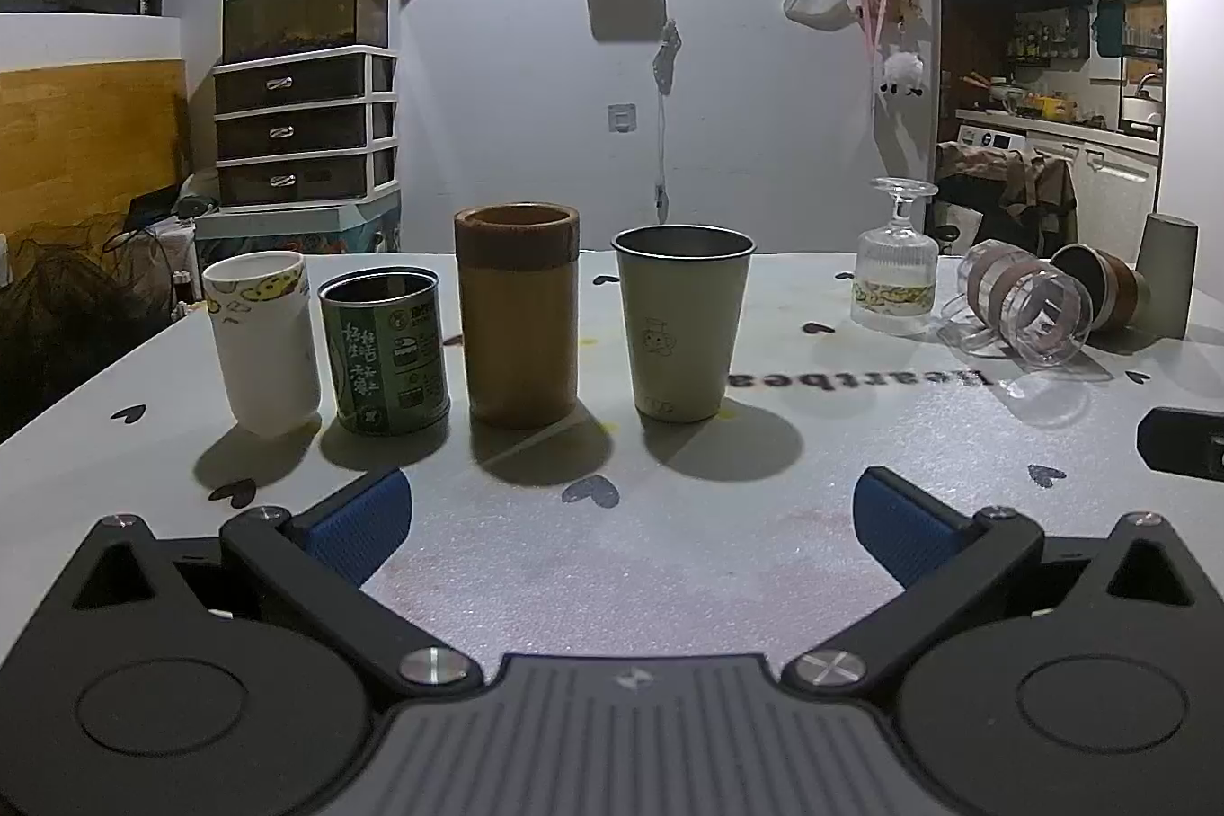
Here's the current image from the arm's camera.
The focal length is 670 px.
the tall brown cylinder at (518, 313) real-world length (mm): 136
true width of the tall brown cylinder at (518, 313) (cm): 6.5
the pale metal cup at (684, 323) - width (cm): 6.6
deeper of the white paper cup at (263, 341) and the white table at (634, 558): white paper cup
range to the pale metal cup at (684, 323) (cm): 36.3
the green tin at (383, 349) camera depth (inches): 13.8
